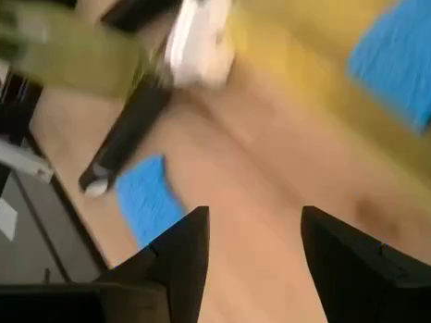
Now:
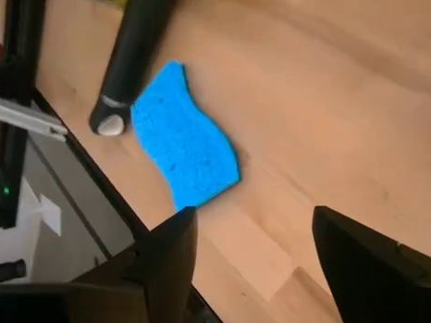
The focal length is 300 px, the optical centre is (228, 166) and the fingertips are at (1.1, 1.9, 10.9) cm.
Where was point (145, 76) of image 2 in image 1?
[131, 156]
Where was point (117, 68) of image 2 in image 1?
[111, 145]
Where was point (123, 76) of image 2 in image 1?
[114, 150]
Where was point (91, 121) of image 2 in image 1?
[81, 180]
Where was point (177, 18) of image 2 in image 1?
[163, 119]
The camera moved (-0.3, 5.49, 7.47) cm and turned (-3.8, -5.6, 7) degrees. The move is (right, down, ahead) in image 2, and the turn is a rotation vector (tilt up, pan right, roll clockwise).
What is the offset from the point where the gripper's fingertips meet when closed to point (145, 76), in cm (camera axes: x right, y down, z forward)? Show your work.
Same point in image 1: (131, 156)
Lens distortion: small
Without the rotation = (131, 156) rotated by (3.8, 5.6, -7) degrees = (161, 146)
Parallax in y = 146 - 76 = 70 px
Pixels from centre = 146 - 166 = -20 px
Depth = (focal length * move down - pixels from centre * move ahead) / parallax = (300 * 5.49 - (-20) * 7.47) / 70 = (1647 - (-149.4)) / 70 = 1796.4 / 70 = 25.7 cm
Right of the camera = (x - centre x) * depth / focal length = (145 - 228) * 25.7 / 300 = -7.1 cm
Down from the camera = (y - centre y) * depth / focal length = (76 - 166) * 25.7 / 300 = -7.7 cm
Offset = (right, down, depth) - fingertips = (-7.1, -7.7, 25.7) - (1.1, 1.9, 10.9) = (-8.2, -9.6, 14.8) cm
Between the fingers? no
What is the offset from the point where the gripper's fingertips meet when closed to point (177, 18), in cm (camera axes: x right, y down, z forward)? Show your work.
Same point in image 1: (163, 119)
Lens distortion: small
Without the rotation = (163, 119) rotated by (3.8, 5.6, -7) degrees = (186, 106)
Parallax in y = 106 - 18 = 88 px
Pixels from centre = 106 - 166 = -60 px
Depth = (focal length * move down - pixels from centre * move ahead) / parallax = (300 * 5.49 - (-60) * 7.47) / 88 = (1647 - (-448.2)) / 88 = 2095.2 / 88 = 23.8 cm
Right of the camera ≈ -4.2 cm
Down from the camera ≈ -11.9 cm
Offset = (right, down, depth) - fingertips = (-4.2, -11.9, 23.8) - (1.1, 1.9, 10.9) = (-5.3, -13.8, 12.9) cm
Between the fingers? no
